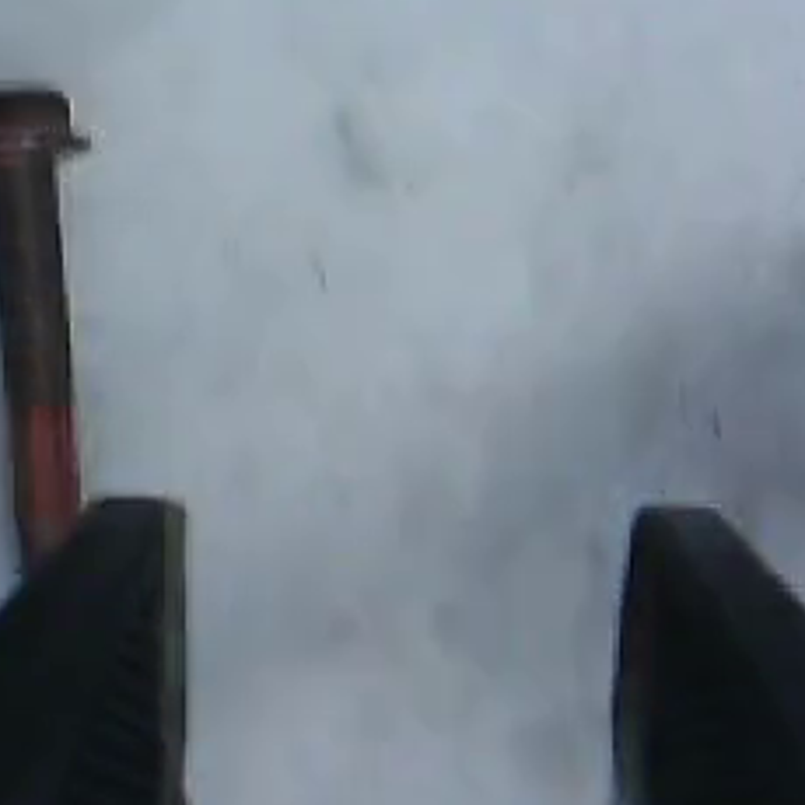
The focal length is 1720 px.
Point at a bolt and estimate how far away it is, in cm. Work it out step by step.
Location: (15, 141)
Opposite edges: (15, 526), (23, 89)
Size in pixels = √((23 - 15)² + (526 - 89)²) = 437 px
Physical size ≈ 6.1 cm
Distance from the camera = focal length × physical size / size in pixels = 1720 × 6.1 / 437 = 24.0 cm
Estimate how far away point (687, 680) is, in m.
0.100
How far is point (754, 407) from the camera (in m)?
0.322
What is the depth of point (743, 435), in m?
0.319
